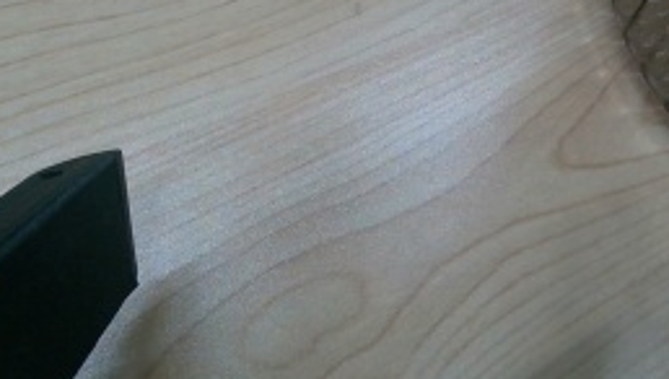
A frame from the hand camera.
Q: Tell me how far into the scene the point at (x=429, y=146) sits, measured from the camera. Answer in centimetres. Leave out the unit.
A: 12.3
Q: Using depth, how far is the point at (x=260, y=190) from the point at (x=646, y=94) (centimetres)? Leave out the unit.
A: 9.7
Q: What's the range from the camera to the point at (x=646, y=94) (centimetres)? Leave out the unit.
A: 13.5
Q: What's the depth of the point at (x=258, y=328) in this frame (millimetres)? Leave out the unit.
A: 103
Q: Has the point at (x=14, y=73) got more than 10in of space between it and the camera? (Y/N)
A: N
